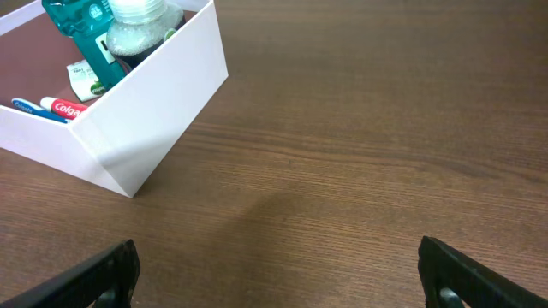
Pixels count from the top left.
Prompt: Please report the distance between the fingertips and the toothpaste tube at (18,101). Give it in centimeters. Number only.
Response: 34.9

